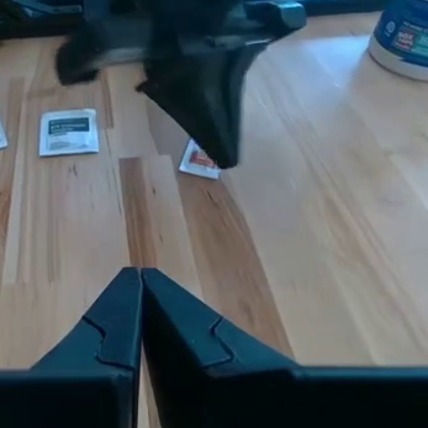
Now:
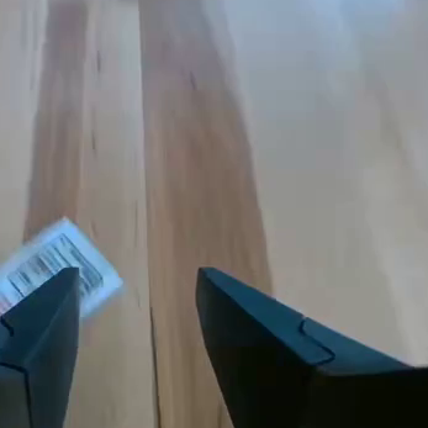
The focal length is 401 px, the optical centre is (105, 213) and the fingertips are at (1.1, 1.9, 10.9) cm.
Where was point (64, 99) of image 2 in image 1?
[138, 213]
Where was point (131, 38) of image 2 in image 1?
[169, 175]
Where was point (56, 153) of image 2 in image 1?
[141, 244]
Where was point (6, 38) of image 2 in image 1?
[99, 185]
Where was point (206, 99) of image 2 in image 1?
[220, 205]
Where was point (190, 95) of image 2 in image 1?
[210, 203]
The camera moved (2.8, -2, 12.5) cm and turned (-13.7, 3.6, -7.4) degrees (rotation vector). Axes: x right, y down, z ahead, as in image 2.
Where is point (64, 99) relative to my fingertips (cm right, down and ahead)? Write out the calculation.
In image 1: (138, 213)
Lens distortion: small
Corrected for the turn = (138, 213) rotated by (13.7, -3.6, 7.4) degrees = (119, 118)
Disparity in x = 119 - 64 = 55 px
Pixels from centre = 119 - 105 = 14 px
Depth = (focal length * move right - pixels from centre * move ahead) / disparity = (401 * 2.8 - 14 * 12.5) / 55 = (1122.8 - 175) / 55 = 947.8 / 55 = 17.2 cm
Right of the camera = (x - centre x) * depth / focal length = (64 - 105) * 17.2 / 401 = -1.8 cm
Down from the camera = (y - centre y) * depth / focal length = (99 - 213) * 17.2 / 401 = -4.9 cm
Offset = (right, down, depth) - fingertips = (-1.8, -4.9, 17.2) - (1.1, 1.9, 10.9) = (-2.9, -6.8, 6.3) cm
Is that point where the fingertips would close? no
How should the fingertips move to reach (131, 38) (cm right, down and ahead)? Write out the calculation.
In image 1: (169, 175)
Lens distortion: small
Corrected for the turn = (169, 175) rotated by (13.7, -3.6, 7.4) degrees = (157, 83)
Disparity in y = 83 - 38 = 45 px
Pixels from centre = 83 - 213 = -130 px
Depth = (focal length * move down - pixels from centre * move ahead) / disparity = (401 * (-2) - (-130) * 12.5) / 45 = (-802 - (-1625)) / 45 = 823 / 45 = 18.3 cm
Right of the camera = (x - centre x) * depth / focal length = (131 - 105) * 18.3 / 401 = 1.2 cm
Down from the camera = (y - centre y) * depth / focal length = (38 - 213) * 18.3 / 401 = -8.0 cm
Offset = (right, down, depth) - fingertips = (1.2, -8.0, 18.3) - (1.1, 1.9, 10.9) = (0.1, -9.9, 7.4) cm
Is that point where the fingertips would close? no
